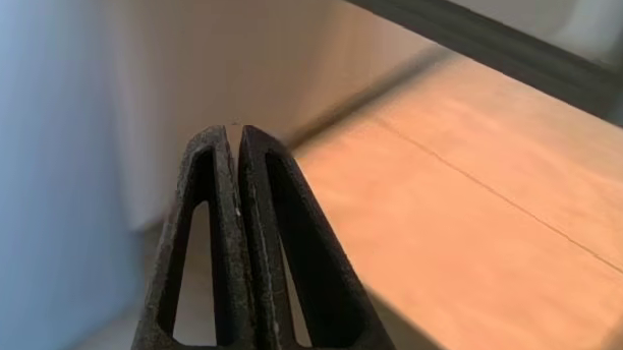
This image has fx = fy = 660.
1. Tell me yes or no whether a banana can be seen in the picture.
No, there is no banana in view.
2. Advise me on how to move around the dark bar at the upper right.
Move slowly and avoid bumping it.
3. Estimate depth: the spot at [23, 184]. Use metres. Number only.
0.8
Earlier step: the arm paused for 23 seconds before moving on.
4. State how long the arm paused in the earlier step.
23 seconds
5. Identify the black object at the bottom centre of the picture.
It is a gripper with two ribbed, open-framed fingers.
